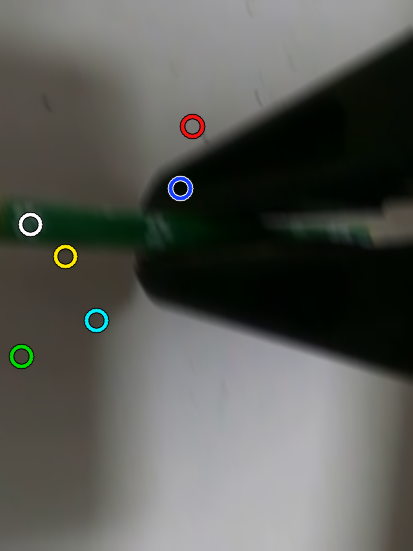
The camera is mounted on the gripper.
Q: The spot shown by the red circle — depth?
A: 15.0 cm
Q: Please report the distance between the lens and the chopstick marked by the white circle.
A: 10.2 cm
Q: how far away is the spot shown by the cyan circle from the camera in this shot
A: 13.5 cm
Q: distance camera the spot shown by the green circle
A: 12.6 cm
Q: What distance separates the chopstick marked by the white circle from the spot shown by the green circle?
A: 3.7 cm
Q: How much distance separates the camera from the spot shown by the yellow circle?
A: 13.1 cm
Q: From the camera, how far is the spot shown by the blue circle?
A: 11.4 cm
